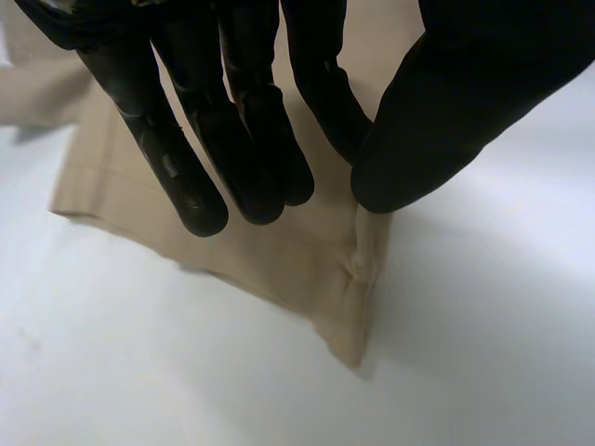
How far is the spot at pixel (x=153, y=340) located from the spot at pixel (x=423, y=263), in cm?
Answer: Roughly 17 cm in a straight line.
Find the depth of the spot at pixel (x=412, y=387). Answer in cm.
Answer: 18 cm, roughly.
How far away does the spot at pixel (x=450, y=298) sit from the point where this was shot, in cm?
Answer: Estimated at 20 cm.
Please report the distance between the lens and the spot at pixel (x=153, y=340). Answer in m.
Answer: The spot at pixel (x=153, y=340) sits about 0.22 m away.
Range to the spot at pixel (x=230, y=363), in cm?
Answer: Roughly 21 cm.
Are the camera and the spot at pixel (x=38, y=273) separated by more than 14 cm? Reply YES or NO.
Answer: YES
